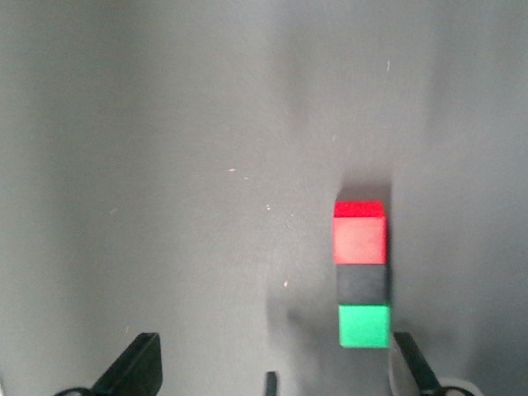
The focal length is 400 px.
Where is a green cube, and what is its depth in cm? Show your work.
Pixel: (364, 324)
Endpoints: (340, 326), (389, 326)
Size in the image = 389 - 340 = 49 px
True size ≈ 3.4 cm
Distance from the camera = focal length · true size / size in the image = 400 · 3.4 / 49 = 27.8 cm
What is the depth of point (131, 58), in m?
0.276
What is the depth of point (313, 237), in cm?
30.2
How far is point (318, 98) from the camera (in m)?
0.272
